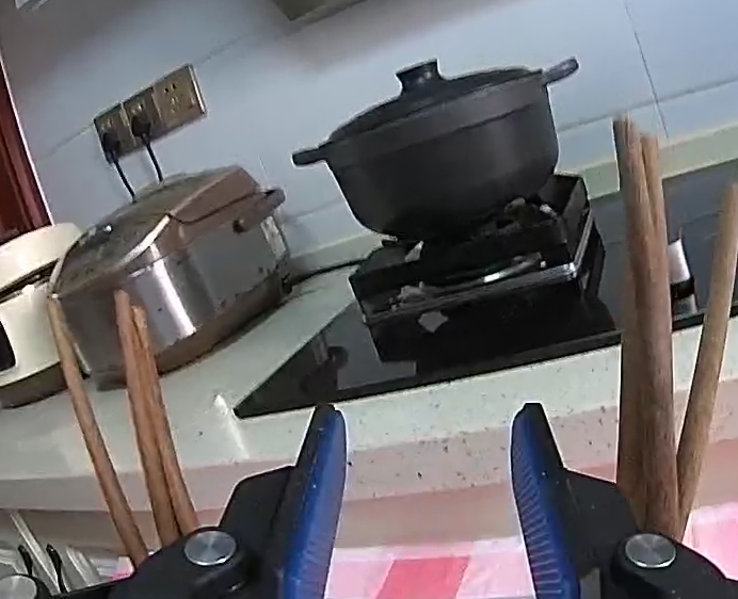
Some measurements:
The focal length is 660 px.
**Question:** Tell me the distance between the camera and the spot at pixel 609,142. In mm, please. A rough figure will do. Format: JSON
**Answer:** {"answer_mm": 846}

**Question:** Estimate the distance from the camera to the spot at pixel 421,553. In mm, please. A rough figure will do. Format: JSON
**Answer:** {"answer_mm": 429}

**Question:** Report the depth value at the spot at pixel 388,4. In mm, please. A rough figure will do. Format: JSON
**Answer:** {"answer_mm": 892}

